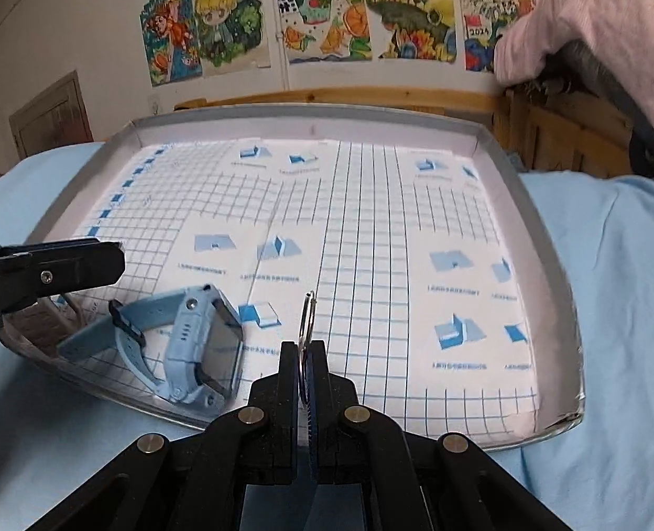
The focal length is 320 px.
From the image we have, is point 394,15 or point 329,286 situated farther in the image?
point 394,15

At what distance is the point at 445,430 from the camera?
0.122 meters

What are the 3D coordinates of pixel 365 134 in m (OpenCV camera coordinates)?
(0.036, -0.115, 0.268)

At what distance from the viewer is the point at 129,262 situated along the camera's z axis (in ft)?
0.591

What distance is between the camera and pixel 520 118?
0.707m

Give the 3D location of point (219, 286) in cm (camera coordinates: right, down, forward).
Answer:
(-5.9, 1.1, 16.9)

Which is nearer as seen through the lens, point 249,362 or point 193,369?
point 193,369

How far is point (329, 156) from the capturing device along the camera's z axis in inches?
10.04

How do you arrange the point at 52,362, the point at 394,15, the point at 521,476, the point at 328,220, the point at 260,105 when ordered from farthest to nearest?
the point at 394,15 > the point at 260,105 > the point at 328,220 > the point at 52,362 > the point at 521,476

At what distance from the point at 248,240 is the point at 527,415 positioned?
18.5cm

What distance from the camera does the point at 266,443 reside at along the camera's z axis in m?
0.069

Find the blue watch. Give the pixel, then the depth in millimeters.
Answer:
(195, 339), 111 millimeters

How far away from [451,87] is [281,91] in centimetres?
53.3

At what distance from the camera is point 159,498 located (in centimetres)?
4.7

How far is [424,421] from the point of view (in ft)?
0.413

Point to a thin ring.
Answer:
[307,316]

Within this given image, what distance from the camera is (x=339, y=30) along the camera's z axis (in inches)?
30.29

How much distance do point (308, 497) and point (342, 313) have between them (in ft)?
0.294

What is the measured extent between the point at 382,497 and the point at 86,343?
0.164 metres
